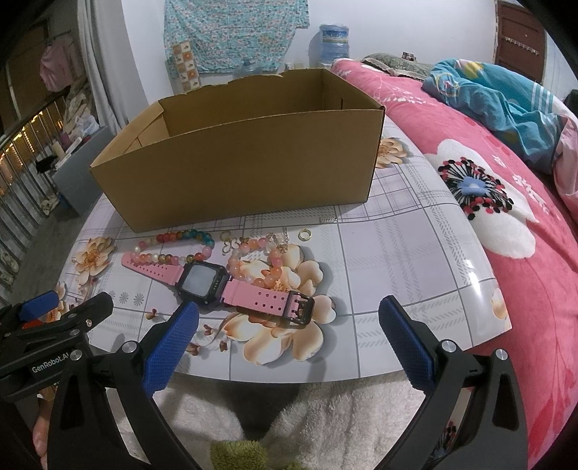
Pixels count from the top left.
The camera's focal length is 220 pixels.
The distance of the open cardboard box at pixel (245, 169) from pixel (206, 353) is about 164 millimetres.
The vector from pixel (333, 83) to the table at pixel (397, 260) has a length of 250 millimetres.
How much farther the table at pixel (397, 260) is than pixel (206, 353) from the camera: 31 millimetres.
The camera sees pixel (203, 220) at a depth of 241 millimetres.
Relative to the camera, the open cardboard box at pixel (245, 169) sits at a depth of 194 millimetres.
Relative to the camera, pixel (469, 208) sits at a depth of 202 millimetres.
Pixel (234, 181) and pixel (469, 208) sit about 274 millimetres from each other.
